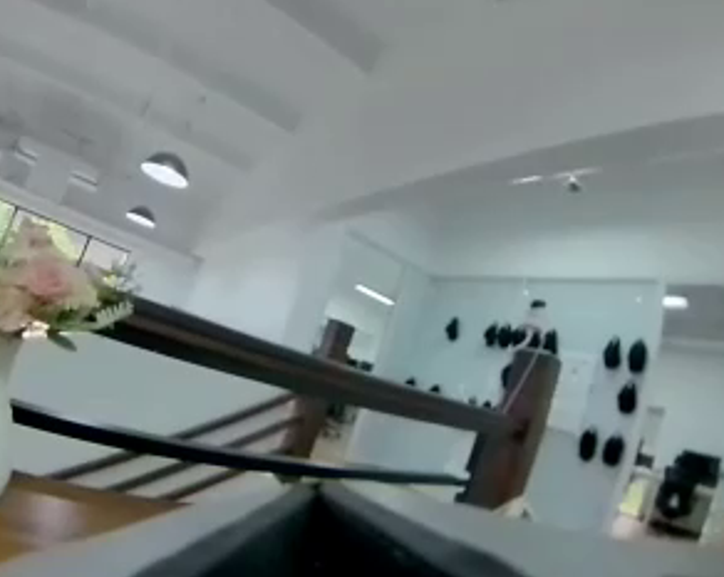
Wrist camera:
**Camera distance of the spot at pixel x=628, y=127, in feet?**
4.9 ft

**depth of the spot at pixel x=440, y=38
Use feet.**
9.6 ft

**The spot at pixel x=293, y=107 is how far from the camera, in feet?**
14.1 ft

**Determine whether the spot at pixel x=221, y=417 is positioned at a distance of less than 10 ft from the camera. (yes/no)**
Yes

